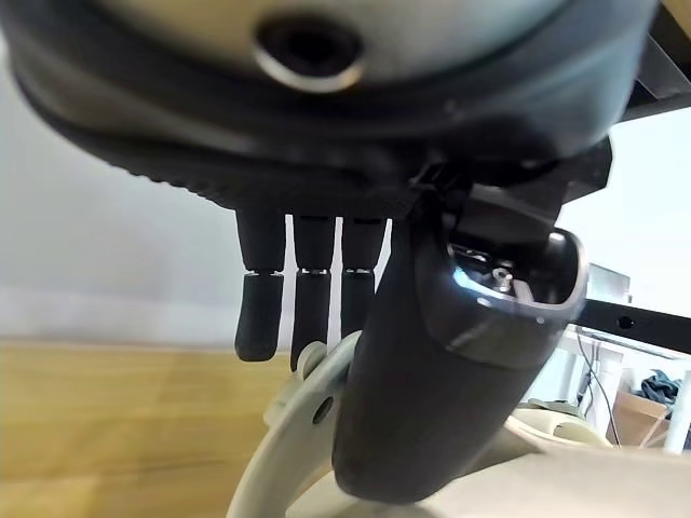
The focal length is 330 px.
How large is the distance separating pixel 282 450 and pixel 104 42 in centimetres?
10.1

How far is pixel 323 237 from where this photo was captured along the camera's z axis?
0.15m

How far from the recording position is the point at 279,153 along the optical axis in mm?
57

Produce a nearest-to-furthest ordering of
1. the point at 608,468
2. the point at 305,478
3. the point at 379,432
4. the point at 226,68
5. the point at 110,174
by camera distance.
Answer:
the point at 226,68 → the point at 379,432 → the point at 305,478 → the point at 608,468 → the point at 110,174

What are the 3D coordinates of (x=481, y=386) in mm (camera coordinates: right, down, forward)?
(23, 22, 63)

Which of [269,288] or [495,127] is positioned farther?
[269,288]

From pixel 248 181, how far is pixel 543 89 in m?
0.05

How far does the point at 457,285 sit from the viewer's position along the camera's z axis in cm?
5.7

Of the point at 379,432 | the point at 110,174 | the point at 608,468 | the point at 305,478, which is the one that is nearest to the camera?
the point at 379,432

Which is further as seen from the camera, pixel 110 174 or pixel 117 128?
pixel 110 174

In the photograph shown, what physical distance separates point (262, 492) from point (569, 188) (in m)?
0.12

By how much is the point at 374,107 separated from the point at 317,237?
100 millimetres

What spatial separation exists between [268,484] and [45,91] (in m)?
0.11

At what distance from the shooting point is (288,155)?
2.26 inches

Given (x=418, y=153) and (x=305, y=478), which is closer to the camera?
(x=418, y=153)

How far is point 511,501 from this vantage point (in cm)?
13.0

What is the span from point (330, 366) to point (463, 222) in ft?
0.20

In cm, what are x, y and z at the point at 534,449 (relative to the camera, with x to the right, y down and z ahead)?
(8.2, 8.4, 15.5)

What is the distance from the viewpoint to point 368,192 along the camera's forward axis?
65 mm

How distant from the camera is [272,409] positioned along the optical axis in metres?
0.11

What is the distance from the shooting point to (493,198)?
6.1 cm

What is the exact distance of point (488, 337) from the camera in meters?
0.06

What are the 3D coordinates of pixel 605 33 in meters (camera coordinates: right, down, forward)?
(0.031, -0.030, 0.041)
